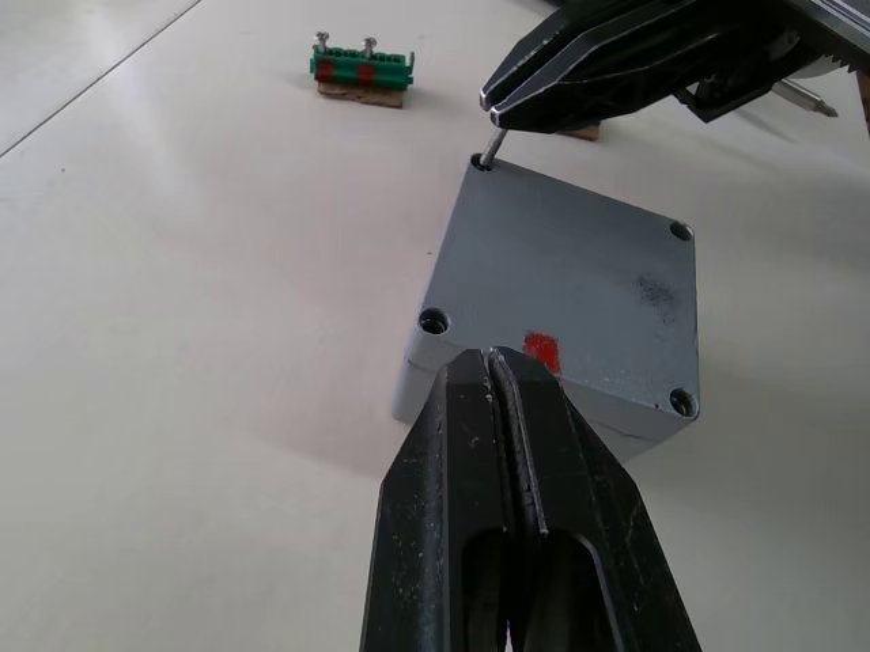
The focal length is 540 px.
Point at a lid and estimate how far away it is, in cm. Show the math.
Location: (566, 292)
Endpoints: (443, 243), (696, 327)
Size in the image = sqrt((696 - 443)^2 + (327 - 243)^2) = 267 px
Physical size: about 7.5 cm
Depth = focal length * physical size / size in the image = 540 * 7.5 / 267 = 15.2 cm
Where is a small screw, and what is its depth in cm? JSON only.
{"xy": [490, 146], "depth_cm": 16.1}
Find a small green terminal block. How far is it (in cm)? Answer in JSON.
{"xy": [359, 68], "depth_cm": 25.4}
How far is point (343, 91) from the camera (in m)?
0.258
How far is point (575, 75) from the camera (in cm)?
13.2
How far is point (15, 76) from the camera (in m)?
0.229
